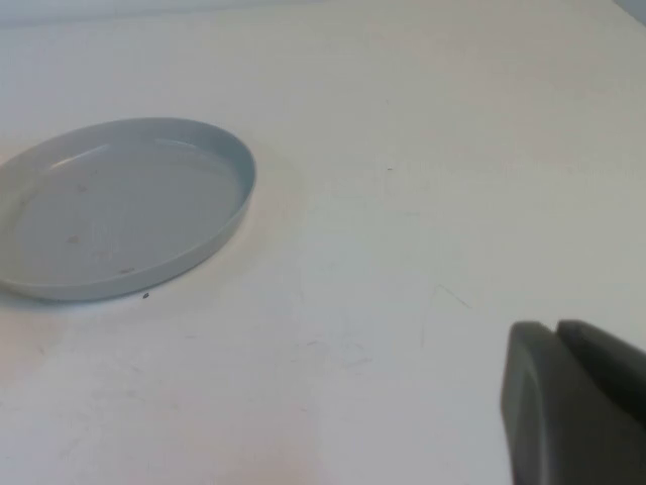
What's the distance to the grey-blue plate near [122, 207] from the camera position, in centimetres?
Looks like 41.5 cm.
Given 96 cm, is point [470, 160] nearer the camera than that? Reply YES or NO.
YES
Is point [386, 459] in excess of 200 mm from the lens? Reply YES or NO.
YES
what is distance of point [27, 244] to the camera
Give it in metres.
0.388 m, roughly.
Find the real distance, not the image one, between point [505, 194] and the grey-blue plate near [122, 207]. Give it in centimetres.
That's roughly 25.9 cm.
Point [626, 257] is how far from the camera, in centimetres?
Depth: 35.8 cm.
